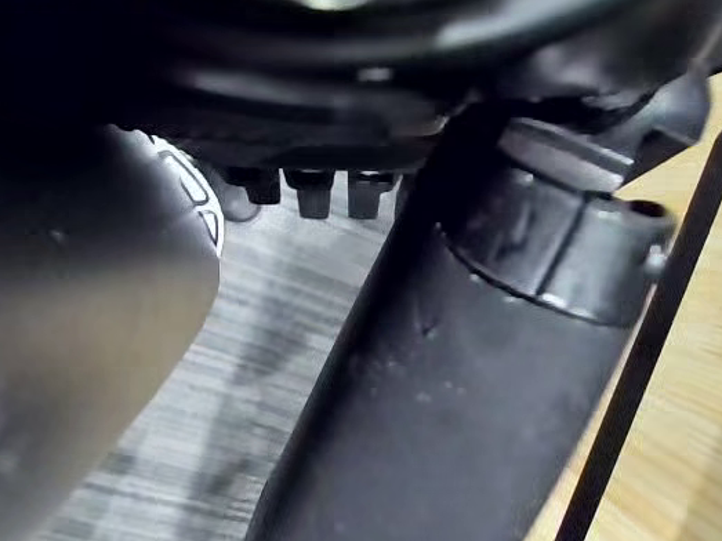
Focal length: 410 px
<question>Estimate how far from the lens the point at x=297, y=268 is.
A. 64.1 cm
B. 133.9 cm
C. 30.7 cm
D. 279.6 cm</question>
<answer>A. 64.1 cm</answer>
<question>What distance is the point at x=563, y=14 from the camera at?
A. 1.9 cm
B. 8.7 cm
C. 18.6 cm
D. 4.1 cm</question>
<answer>D. 4.1 cm</answer>
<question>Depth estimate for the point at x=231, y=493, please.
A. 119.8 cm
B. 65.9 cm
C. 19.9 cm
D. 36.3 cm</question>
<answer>B. 65.9 cm</answer>
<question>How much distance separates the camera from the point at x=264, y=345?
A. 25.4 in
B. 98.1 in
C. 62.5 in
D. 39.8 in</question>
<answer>A. 25.4 in</answer>
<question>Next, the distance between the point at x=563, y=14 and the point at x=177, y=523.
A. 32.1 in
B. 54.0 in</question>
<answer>A. 32.1 in</answer>
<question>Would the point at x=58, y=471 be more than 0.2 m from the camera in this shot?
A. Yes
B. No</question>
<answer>B. No</answer>
